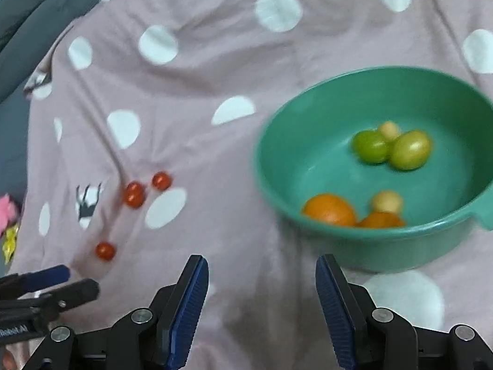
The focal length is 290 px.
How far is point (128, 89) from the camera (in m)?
0.460
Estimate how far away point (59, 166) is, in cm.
47.6
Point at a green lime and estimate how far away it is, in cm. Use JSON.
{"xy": [371, 146], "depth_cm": 27.1}
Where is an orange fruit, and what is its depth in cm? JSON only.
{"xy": [329, 209], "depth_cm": 21.5}
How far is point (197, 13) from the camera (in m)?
0.381
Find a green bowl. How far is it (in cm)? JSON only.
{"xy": [471, 177], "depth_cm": 21.1}
